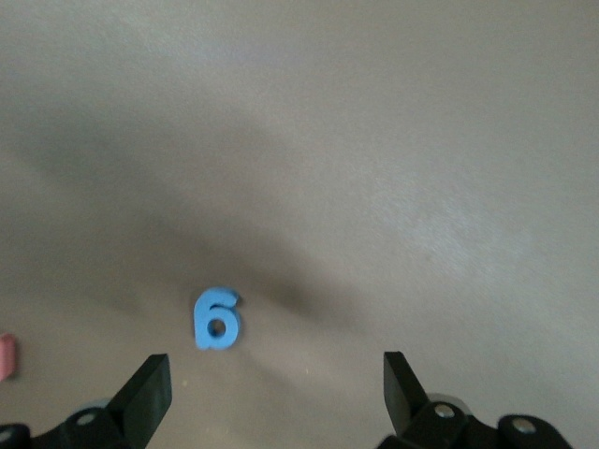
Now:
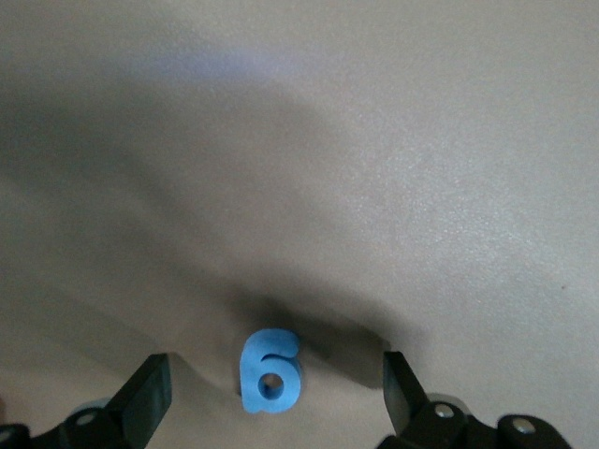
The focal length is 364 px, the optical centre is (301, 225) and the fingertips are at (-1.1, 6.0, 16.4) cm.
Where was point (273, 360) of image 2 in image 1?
[218, 309]
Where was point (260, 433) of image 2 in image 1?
[209, 365]
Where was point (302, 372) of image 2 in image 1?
[240, 318]
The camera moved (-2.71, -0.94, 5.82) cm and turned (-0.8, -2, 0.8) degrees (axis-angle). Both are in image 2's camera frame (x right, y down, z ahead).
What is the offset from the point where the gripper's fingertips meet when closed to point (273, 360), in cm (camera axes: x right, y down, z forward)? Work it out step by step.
Same point in image 1: (218, 309)
Lens distortion: small
Corrected for the turn = (218, 309) rotated by (0.8, 2, -0.8) degrees = (233, 304)
Disparity in y = 304 - 360 = -56 px
Pixels from centre = 304 - 225 = 79 px
Depth = (focal length * move down - pixels from centre * move ahead) / disparity = (364 * (-0.94) - 79 * 5.82) / (-56) = (-342.16 - 459.78) / (-56) = -801.94 / (-56) = 14.3 cm
Right of the camera = (x - centre x) * depth / focal length = (273 - 301) * 14.3 / 364 = -1.1 cm
Down from the camera = (y - centre y) * depth / focal length = (360 - 225) * 14.3 / 364 = 5.3 cm
From the fingertips = (right, down, depth) - fingertips = (-1.1, 5.3, 14.3) - (-1.1, 6.0, 16.4) = (0.0, -0.7, -2.1) cm
Between the fingers? yes
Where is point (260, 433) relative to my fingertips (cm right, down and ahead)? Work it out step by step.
Same point in image 1: (209, 365)
Lens distortion: small
Corrected for the turn = (209, 365) rotated by (0.8, 2, -0.8) degrees = (225, 359)
Disparity in y = 359 - 433 = -74 px
Pixels from centre = 359 - 225 = 134 px
Depth = (focal length * move down - pixels from centre * move ahead) / disparity = (364 * (-0.94) - 134 * 5.82) / (-74) = (-342.16 - 779.88) / (-74) = -1122.04 / (-74) = 15.2 cm
Right of the camera = (x - centre x) * depth / focal length = (260 - 301) * 15.2 / 364 = -1.7 cm
Down from the camera = (y - centre y) * depth / focal length = (433 - 225) * 15.2 / 364 = 8.7 cm
From the fingertips = (right, down, depth) - fingertips = (-1.7, 8.7, 15.2) - (-1.1, 6.0, 16.4) = (-0.6, 2.7, -1.2) cm
Between the fingers? no
